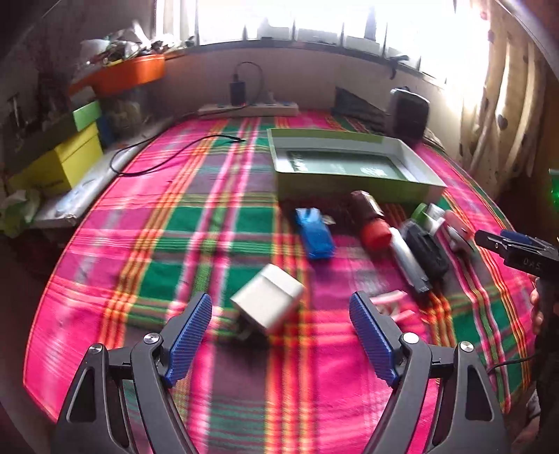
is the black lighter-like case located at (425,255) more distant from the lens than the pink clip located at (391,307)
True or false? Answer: True.
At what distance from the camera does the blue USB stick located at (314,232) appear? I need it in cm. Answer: About 18.5 centimetres.
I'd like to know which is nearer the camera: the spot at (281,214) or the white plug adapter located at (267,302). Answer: The closer one is the white plug adapter located at (267,302).
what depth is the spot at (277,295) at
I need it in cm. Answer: 13.9 centimetres.
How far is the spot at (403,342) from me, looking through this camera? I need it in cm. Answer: Depth: 6.5 centimetres.
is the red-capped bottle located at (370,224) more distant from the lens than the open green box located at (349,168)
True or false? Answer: False.
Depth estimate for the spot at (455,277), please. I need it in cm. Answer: Roughly 17.0 centimetres from the viewpoint.
